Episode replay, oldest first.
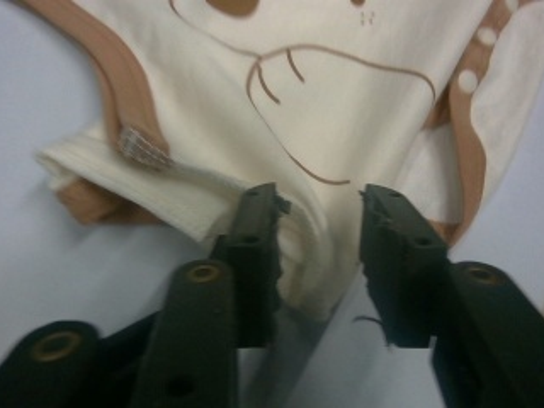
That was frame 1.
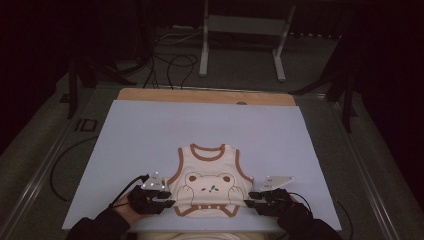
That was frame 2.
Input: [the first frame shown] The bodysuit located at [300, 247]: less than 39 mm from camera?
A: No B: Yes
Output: A
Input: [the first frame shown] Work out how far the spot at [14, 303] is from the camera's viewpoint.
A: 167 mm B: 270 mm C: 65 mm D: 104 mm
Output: D
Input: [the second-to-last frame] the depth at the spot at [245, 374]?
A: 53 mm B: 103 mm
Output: B
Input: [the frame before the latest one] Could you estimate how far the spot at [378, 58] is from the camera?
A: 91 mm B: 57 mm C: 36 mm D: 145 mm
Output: D
